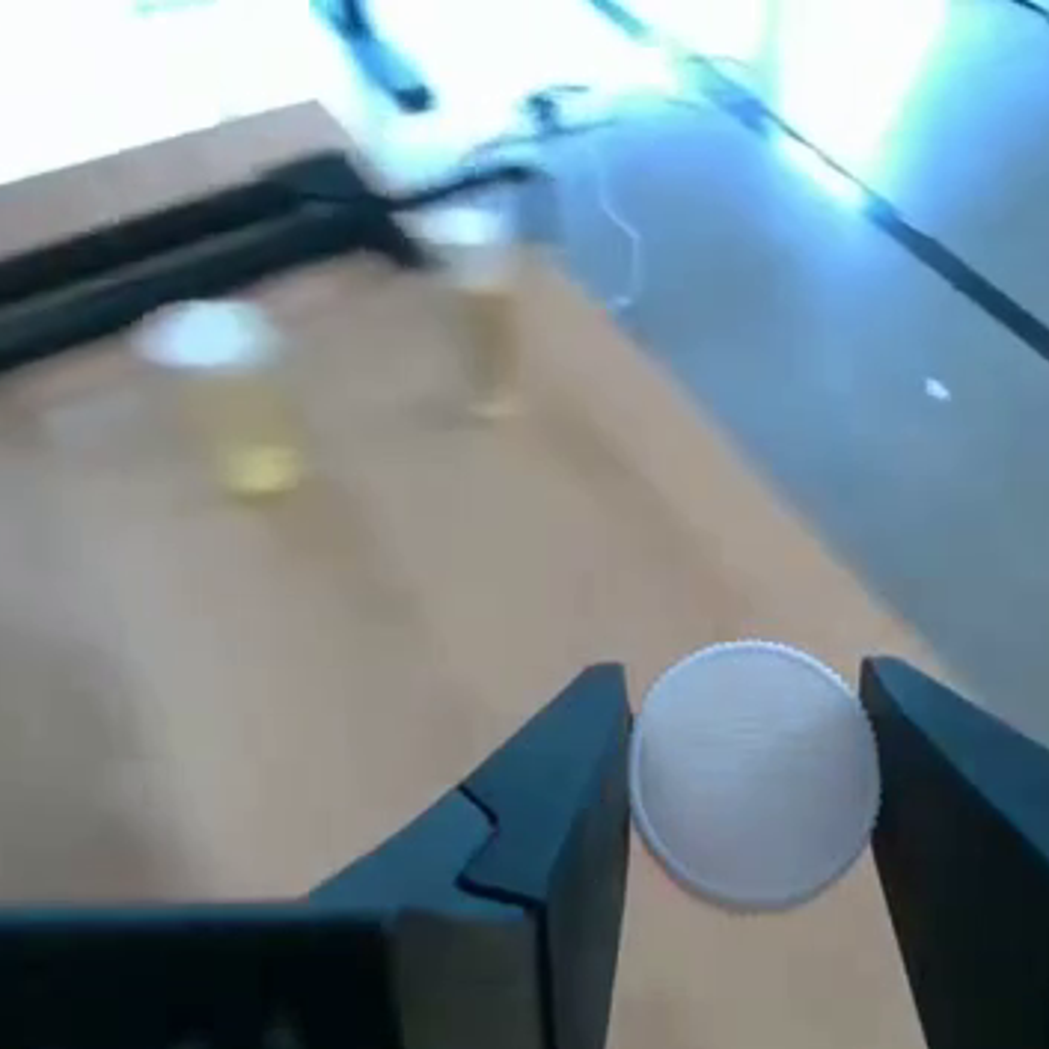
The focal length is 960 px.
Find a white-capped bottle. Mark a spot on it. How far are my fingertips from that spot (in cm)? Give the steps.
Where the fingertips would meet: at (753, 701), depth: about 10.9 cm
White-capped bottle: at (753, 771), depth: about 9.2 cm
Ahead = object depth - fingertip depth = 9.2 - 10.9 = -1.7 cm
Right of the fingertips: about -0.2 cm
Down from the fingertips: about 0.4 cm
Total distance = sqrt(ahead^2 + right^2 + down^2) = sqrt((-1.7)^2 + (-0.2)^2 + 0.4^2) = 1.8 cm
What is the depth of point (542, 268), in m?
0.385
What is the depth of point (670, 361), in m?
1.787
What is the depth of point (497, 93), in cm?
230.0
